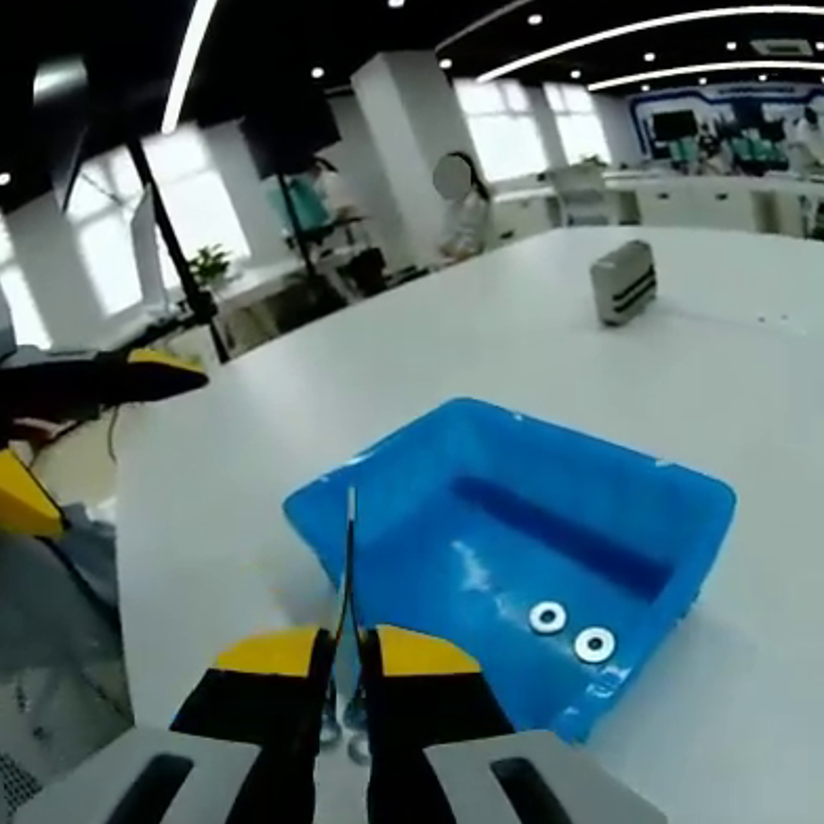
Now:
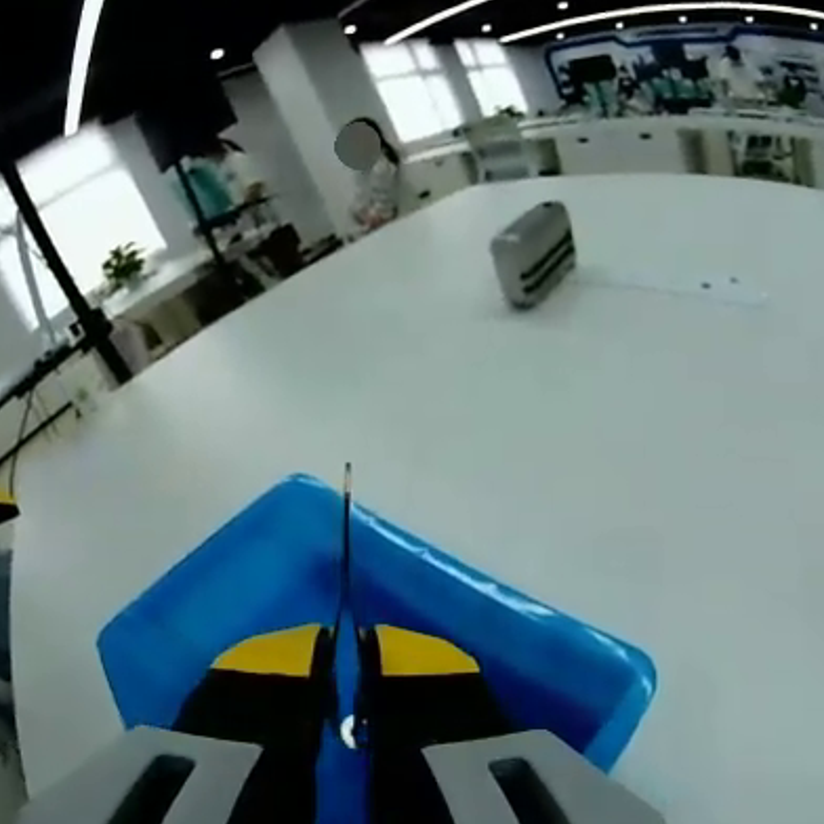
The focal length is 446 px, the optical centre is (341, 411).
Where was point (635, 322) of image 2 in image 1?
[703, 341]
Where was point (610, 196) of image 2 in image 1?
[691, 243]
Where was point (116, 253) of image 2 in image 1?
[204, 252]
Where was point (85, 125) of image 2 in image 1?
[183, 125]
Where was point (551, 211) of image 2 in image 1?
[640, 247]
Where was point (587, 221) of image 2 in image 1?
[668, 262]
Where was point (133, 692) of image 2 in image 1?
[315, 548]
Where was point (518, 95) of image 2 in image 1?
[602, 145]
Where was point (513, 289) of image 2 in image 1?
[606, 308]
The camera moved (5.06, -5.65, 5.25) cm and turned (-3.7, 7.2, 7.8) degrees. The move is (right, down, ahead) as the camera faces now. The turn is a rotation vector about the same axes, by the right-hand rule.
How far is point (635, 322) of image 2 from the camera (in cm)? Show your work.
Match in image 1: (703, 341)
Lens distortion: too large to triangulate
Depth ≈ 27.3 cm
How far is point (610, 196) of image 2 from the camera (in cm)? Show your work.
Match in image 1: (691, 243)
Lens distortion: too large to triangulate
Depth ≈ 55.8 cm
